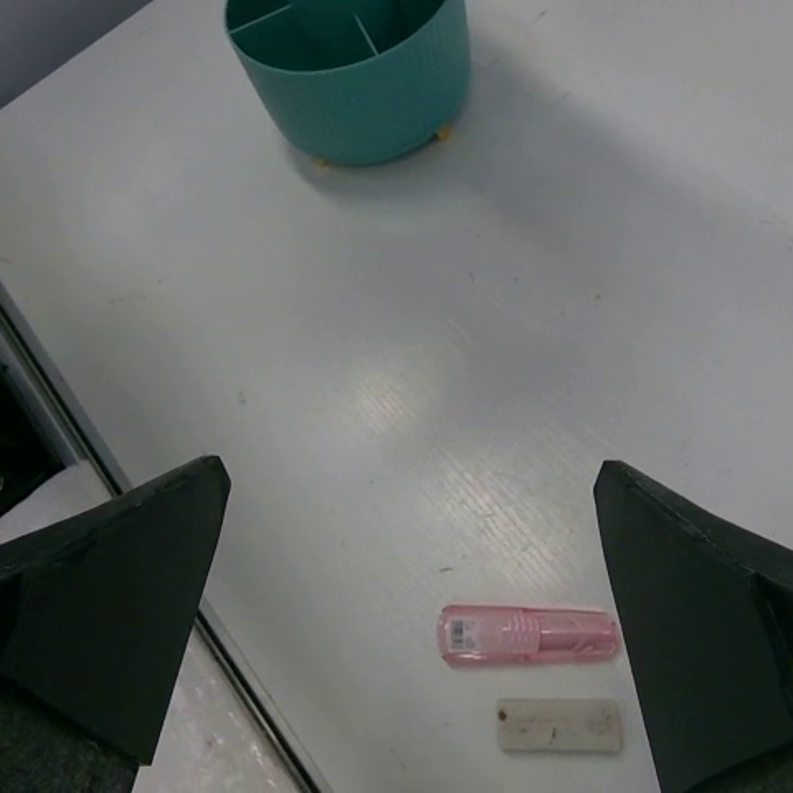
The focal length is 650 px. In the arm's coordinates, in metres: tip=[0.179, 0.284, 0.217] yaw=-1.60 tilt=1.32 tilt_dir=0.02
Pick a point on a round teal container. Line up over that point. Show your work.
Round teal container: pixel (357, 78)
Spot straight below the gripper: (501, 598)
Error right in the picture ≈ -0.061 m
Error up in the picture ≈ 0.273 m
Picture right, in the arm's axes = (cos(yaw), sin(yaw)) = (cos(-1.60), sin(-1.60)) = (-0.029, -1.000)
Picture up, in the arm's axes = (-sin(yaw), cos(yaw)) = (1.000, -0.029)
Move = error right · picture right + error up · picture up = -0.061 · (-0.029, -1.000) + 0.273 · (1.000, -0.029) = (0.275, 0.053) m
New position = tip + move = (0.179, 0.284) + (0.275, 0.053) = (0.454, 0.337) m
Distance to move = √(0.275² + 0.053²) = 0.280 m
Lined up already (within 0.02 m)? 0.280 ≥ 0.02, so no
